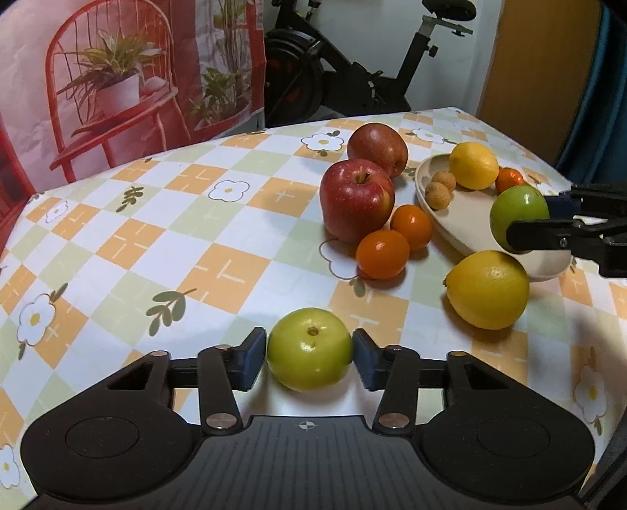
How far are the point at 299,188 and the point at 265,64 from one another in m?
1.086

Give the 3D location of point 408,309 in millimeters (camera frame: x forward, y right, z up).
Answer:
(202, 73, -32)

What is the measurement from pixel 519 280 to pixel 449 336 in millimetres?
64

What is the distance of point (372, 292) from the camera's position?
21.1cm

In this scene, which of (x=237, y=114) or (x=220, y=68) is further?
(x=237, y=114)

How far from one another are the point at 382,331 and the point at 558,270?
0.188m

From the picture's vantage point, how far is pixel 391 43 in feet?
3.453

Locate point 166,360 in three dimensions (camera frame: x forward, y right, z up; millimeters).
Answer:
(86, -46, -31)

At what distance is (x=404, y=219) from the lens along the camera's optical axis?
223 millimetres

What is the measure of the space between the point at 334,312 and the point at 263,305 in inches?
1.93

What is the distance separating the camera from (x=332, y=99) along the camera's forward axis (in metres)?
1.177

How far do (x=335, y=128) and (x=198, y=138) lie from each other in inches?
27.03

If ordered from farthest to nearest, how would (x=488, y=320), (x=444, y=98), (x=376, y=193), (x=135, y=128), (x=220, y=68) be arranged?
1. (x=444, y=98)
2. (x=220, y=68)
3. (x=135, y=128)
4. (x=376, y=193)
5. (x=488, y=320)

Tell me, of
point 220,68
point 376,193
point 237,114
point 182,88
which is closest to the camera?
point 376,193

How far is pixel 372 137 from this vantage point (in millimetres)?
266

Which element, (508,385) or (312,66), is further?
(312,66)

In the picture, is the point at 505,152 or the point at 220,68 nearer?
the point at 505,152

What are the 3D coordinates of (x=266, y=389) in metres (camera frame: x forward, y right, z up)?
(0.163, -0.024, -0.073)

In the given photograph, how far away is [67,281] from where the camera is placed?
0.205 meters

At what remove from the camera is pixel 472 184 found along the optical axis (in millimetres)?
281

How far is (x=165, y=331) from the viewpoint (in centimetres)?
18.4

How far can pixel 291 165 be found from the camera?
32.3 centimetres

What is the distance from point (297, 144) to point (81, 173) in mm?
567
